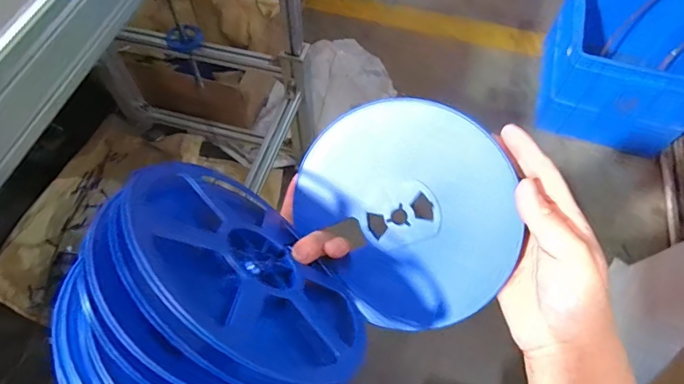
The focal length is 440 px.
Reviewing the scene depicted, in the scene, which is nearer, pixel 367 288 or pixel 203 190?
pixel 203 190

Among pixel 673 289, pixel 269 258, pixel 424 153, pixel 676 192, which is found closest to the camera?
pixel 269 258

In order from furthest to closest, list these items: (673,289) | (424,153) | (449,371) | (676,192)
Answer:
(676,192) → (449,371) → (673,289) → (424,153)

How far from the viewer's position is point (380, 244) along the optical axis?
1.124 feet

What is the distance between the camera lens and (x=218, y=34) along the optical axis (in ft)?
5.863

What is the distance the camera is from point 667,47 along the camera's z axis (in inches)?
71.80

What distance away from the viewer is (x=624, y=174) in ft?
5.036

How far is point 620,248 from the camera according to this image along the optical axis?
1.538 metres

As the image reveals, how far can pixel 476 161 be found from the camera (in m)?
0.311

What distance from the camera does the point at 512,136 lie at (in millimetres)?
316

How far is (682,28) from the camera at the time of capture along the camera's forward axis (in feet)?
5.804

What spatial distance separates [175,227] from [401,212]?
163 millimetres

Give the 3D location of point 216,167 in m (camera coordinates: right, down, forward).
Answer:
(-0.447, -0.087, 1.571)

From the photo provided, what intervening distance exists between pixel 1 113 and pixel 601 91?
1.674m

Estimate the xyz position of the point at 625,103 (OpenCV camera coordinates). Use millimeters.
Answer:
(982, -307, 1525)

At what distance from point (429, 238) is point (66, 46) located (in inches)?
14.64

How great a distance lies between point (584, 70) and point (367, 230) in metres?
1.462

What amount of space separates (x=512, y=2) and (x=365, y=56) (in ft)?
3.622

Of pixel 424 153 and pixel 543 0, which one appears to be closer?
pixel 424 153

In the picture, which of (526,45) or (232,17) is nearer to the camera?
(232,17)

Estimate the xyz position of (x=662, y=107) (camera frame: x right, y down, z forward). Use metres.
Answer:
(1.082, -0.285, 1.490)

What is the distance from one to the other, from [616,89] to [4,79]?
1.681m

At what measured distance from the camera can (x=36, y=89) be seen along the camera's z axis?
1.273 ft
